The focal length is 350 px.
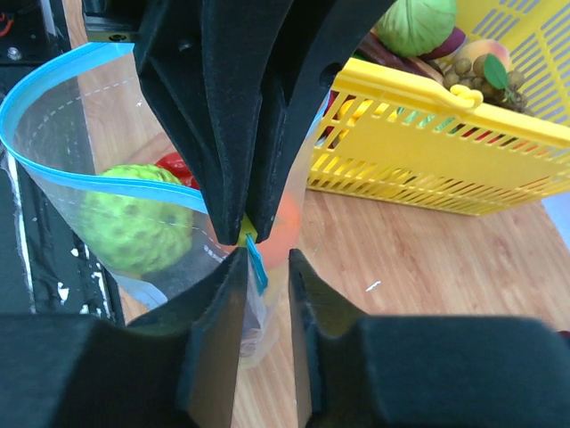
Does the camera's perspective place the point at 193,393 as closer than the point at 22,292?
Yes

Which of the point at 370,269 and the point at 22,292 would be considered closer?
the point at 22,292

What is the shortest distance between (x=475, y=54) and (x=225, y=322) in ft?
1.873

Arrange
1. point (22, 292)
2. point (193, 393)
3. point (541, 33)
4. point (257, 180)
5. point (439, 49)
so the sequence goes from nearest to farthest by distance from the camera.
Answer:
point (193, 393) → point (257, 180) → point (22, 292) → point (439, 49) → point (541, 33)

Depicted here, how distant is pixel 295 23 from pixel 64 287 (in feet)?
1.174

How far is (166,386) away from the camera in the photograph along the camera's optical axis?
53 millimetres

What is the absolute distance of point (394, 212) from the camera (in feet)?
1.678

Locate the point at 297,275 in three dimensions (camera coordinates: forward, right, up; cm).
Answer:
(11.1, 0.5, -2.0)

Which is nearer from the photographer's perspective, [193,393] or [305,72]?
[193,393]

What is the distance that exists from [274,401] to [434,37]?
0.480 metres

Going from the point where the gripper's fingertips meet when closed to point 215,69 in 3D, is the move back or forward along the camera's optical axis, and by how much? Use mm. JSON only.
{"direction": "back", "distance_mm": 61}

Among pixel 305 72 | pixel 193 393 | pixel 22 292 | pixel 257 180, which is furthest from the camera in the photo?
pixel 22 292

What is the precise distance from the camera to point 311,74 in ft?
0.342

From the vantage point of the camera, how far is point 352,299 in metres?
0.437

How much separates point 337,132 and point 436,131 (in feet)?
0.300

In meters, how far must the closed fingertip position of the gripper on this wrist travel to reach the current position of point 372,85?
0.163

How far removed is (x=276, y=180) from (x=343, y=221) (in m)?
0.357

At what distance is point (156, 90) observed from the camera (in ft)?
0.452

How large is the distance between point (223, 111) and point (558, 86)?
0.563m

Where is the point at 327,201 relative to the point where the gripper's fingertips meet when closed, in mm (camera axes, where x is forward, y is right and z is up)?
(332, 69, 33)

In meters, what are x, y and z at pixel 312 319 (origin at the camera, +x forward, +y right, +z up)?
(0.076, 0.007, -0.023)

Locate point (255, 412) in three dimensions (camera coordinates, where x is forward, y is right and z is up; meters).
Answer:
(0.354, -0.028, -0.206)

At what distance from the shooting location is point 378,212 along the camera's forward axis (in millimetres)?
503

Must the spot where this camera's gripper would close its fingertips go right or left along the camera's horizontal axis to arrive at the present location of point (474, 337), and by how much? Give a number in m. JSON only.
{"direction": "right", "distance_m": 0.024}

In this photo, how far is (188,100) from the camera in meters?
0.125

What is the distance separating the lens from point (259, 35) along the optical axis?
0.272 ft

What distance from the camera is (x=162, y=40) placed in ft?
0.361
